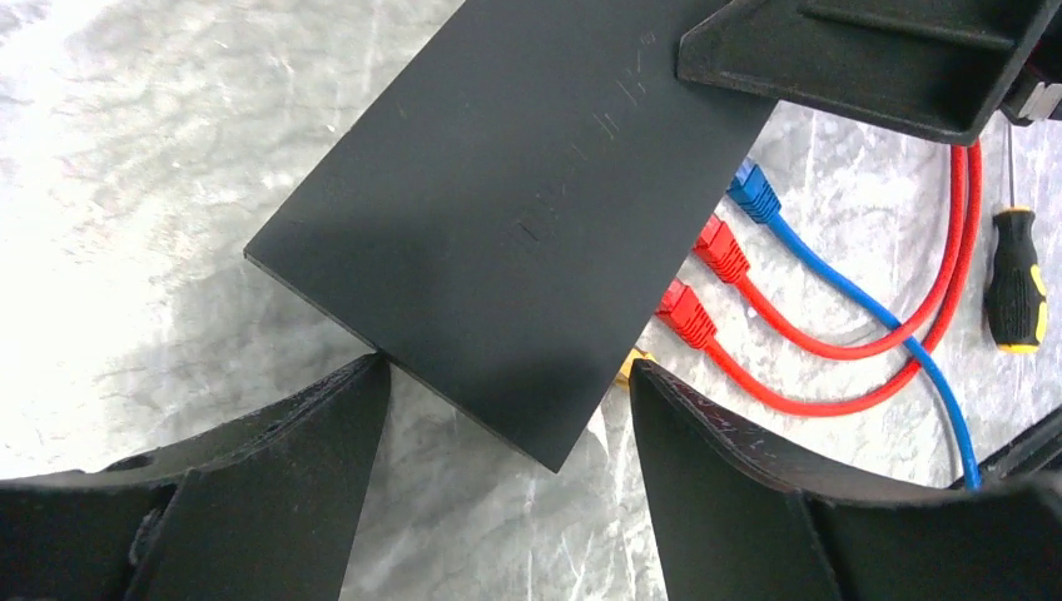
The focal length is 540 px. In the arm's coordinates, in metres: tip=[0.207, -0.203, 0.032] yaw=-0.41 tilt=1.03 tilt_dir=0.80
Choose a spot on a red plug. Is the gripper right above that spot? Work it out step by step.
Red plug: pixel (716, 249)
Where the gripper would land: (507, 367)
Offset right in the picture ≈ 0.089 m
Offset up in the picture ≈ 0.040 m
Picture right, in the arm's axes = (cos(yaw), sin(yaw)) = (cos(-0.41), sin(-0.41)) = (0.917, -0.399)
Picture up, in the arm's axes = (-sin(yaw), cos(yaw)) = (0.399, 0.917)
Move = offset right × picture right + offset up × picture up = 0.089 × (0.917, -0.399) + 0.040 × (0.399, 0.917) = (0.098, 0.001) m
Goal = tip + move = (0.207, -0.203) + (0.098, 0.001) = (0.305, -0.202) m
Length of the move = √(0.098² + 0.001²) = 0.098 m
Lined up (within 0.02 m)? 0.098 ≥ 0.02, so no
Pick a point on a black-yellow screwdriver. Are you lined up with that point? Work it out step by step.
Black-yellow screwdriver: pixel (1016, 297)
Where the gripper would land: (507, 367)
Offset right in the picture ≈ 0.319 m
Offset up in the picture ≈ 0.029 m
Picture right, in the arm's axes = (cos(yaw), sin(yaw)) = (cos(-0.41), sin(-0.41)) = (0.917, -0.399)
Picture up, in the arm's axes = (-sin(yaw), cos(yaw)) = (0.399, 0.917)
Move = offset right × picture right + offset up × picture up = 0.319 × (0.917, -0.399) + 0.029 × (0.399, 0.917) = (0.304, -0.101) m
Goal = tip + move = (0.207, -0.203) + (0.304, -0.101) = (0.511, -0.304) m
Length of the move = √(0.304² + (-0.101)²) = 0.320 m
Lined up (within 0.02 m)? 0.320 ≥ 0.02, so no
